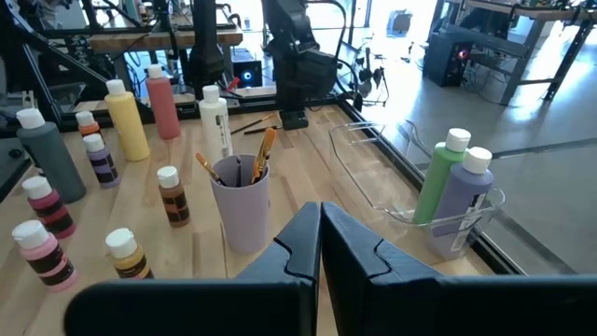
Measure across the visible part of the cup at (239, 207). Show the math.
Physical size ≈ 14.2 cm
Opposite edges: (239, 155), (239, 253)
Apparent size = 253 − 155 = 98 px
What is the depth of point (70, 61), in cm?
64.3
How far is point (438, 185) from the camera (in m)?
0.420
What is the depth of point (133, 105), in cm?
57.6
